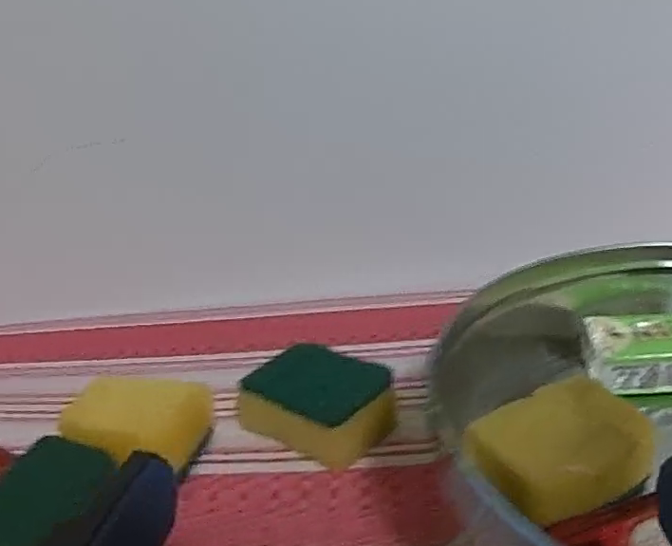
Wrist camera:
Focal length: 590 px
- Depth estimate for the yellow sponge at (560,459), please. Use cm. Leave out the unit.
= 20.1
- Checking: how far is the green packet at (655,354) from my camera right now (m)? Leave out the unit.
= 0.267
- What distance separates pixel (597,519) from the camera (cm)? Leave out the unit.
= 17.2
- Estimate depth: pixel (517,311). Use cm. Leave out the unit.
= 28.3
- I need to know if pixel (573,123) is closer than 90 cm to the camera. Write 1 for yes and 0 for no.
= 1
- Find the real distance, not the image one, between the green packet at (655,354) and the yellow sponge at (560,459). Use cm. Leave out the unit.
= 10.8
